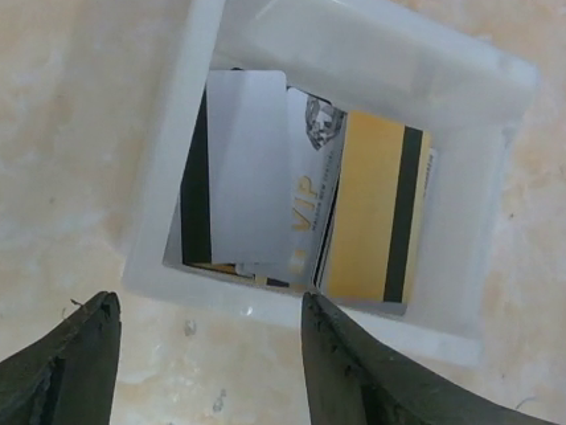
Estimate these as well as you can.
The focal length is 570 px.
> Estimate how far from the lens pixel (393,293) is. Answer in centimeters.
around 28.2cm
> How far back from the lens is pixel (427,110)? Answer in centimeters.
around 28.0cm
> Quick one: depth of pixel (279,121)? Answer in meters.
around 0.261m
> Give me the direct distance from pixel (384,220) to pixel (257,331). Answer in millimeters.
around 80mm
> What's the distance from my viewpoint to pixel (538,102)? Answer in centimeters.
around 35.1cm
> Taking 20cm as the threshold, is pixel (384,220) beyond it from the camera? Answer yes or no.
yes
